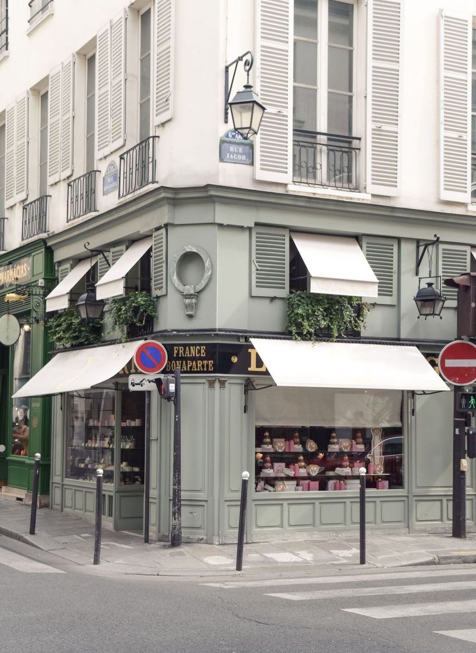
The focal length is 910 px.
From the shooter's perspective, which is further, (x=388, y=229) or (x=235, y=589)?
(x=388, y=229)

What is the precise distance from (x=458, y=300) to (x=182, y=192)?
15.1ft

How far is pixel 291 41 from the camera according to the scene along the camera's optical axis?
13.8 m

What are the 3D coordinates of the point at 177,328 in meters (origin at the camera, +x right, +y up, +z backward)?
(-0.88, -0.03, -13.26)

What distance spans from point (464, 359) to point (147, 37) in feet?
23.7

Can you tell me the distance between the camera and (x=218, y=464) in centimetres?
1288

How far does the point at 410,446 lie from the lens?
14164 mm

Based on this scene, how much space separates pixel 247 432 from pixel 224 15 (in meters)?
6.04

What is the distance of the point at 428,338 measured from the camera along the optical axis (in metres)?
14.4

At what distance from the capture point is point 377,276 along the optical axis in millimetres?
14172

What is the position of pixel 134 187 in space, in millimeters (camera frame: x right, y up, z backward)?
(-1609, 2170, -14250)

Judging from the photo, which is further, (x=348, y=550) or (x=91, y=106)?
(x=91, y=106)

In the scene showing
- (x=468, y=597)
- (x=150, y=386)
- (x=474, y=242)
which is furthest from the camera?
(x=474, y=242)

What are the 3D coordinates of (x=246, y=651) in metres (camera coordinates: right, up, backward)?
(0.06, -2.37, -6.65)

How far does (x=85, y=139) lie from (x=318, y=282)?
592 centimetres

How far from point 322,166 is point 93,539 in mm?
6630

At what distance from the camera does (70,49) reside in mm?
17156

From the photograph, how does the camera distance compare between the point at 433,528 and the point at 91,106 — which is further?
the point at 91,106

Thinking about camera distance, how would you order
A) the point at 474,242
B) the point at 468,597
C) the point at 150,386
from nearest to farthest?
the point at 468,597
the point at 150,386
the point at 474,242

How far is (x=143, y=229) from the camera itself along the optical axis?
1404 centimetres

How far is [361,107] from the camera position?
14367 millimetres

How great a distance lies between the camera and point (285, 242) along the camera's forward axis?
1366 cm

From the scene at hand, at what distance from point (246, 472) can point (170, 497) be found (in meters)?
2.23
